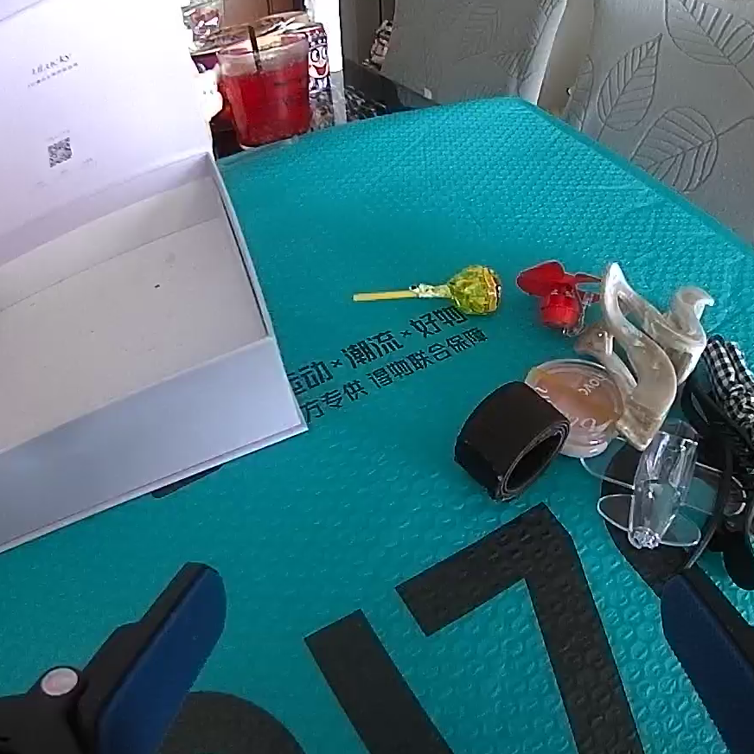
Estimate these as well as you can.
Which is larger in real life: the black tape roll or the red drink cup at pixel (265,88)? -> the red drink cup
Please say whether the red drink cup appears left or right of the white box at pixel (96,357) in the photo. -> right
Would a person carrying the red drink cup over to the black tape roll have to move it toward the right or the left side of the photo? -> right
On screen, relative to the red drink cup, is the white box at pixel (96,357) up or down? -> down
Within the camera frame, is the black tape roll situated up or down from the red drink cup? -> down
Moving the red drink cup so it sits at the black tape roll: farther from the camera, or closer to the camera? -> closer
The white box at pixel (96,357) is the target. Does the red drink cup need to go farther from the camera or closer to it to reach it? Answer with one word. -> closer
